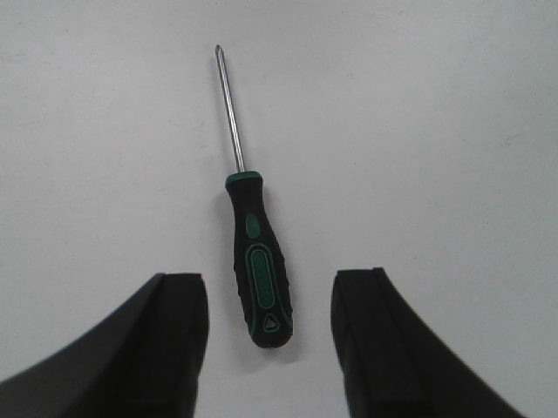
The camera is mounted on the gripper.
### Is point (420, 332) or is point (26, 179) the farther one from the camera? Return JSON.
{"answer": "point (26, 179)"}

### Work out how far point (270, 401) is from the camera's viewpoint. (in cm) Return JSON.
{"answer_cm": 27.1}

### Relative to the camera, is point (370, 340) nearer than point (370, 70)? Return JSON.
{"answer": true}

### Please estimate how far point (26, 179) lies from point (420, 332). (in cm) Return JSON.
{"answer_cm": 28.5}

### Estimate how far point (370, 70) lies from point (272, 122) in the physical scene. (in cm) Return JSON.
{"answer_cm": 8.6}

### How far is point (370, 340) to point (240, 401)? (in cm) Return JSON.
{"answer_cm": 21.6}

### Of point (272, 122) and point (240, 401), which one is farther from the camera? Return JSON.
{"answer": "point (272, 122)"}

